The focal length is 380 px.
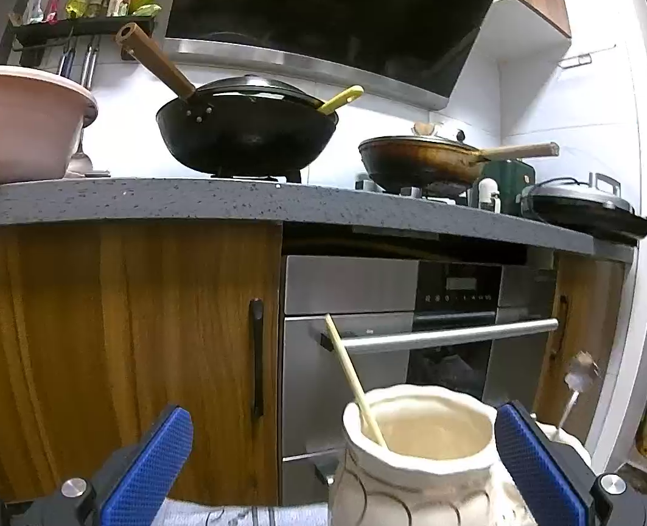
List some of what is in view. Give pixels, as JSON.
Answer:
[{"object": "pale wooden chopstick", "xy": [355, 377]}]

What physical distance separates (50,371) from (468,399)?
44.0cm

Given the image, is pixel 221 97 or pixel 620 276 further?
pixel 620 276

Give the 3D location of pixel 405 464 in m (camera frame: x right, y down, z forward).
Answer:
(0.034, 0.082, 0.136)

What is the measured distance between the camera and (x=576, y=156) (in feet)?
3.354

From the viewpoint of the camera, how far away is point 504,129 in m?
1.315

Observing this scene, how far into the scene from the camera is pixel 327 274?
0.479 meters

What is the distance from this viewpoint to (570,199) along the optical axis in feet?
2.465

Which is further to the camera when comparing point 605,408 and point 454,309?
point 605,408

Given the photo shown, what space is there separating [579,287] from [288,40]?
97.5 cm

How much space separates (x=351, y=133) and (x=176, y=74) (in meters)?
0.718

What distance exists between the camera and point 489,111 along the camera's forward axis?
4.287 ft

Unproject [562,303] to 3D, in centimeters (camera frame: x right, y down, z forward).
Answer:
(53.1, 7.8, 70.9)

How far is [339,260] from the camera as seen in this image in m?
0.485

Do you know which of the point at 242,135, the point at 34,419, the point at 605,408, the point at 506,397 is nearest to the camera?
the point at 34,419

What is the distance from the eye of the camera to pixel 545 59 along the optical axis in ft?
3.580

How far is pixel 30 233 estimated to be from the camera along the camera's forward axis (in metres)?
0.326

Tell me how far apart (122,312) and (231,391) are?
0.166 m
